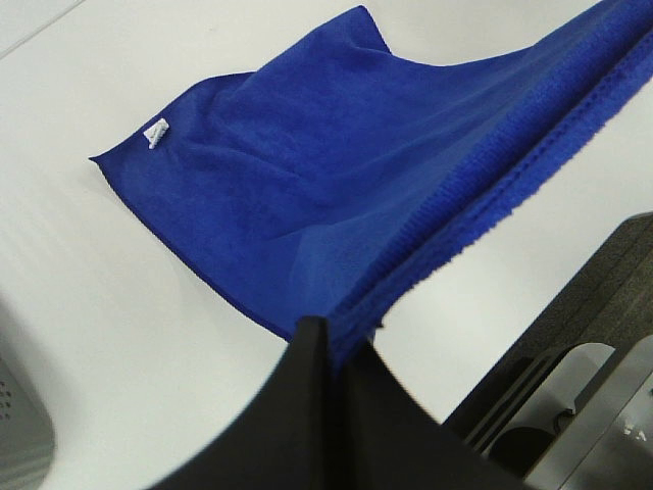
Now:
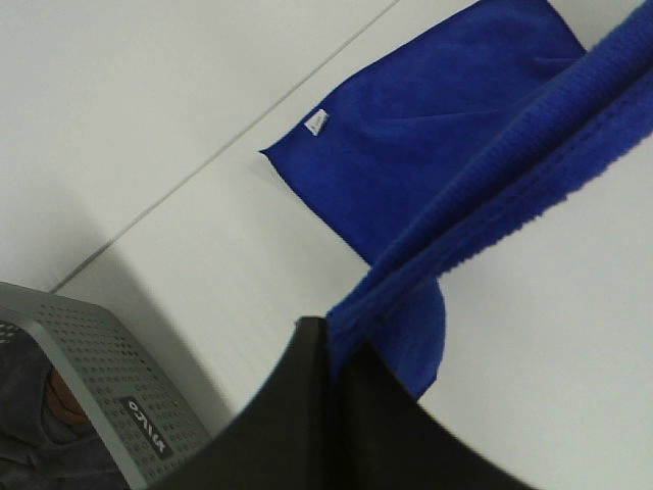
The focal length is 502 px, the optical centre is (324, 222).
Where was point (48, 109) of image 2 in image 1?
out of view
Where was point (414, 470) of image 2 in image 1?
on the gripper
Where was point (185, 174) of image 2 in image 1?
out of view
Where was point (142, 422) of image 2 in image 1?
out of view
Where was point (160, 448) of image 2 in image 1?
out of view
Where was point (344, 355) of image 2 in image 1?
on the gripper
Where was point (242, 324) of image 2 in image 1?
[22, 219]
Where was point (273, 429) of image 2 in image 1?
on the gripper
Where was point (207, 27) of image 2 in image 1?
out of view
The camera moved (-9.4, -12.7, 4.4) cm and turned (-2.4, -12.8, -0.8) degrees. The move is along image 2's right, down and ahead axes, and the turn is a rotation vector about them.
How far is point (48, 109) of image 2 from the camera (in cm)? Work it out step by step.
Same point in image 1: out of view, so can't triangulate
Estimated depth ≈ 60.7 cm
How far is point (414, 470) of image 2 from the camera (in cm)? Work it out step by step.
Same point in image 1: it moves with the camera, so can't triangulate
Estimated depth ≈ 6.2 cm
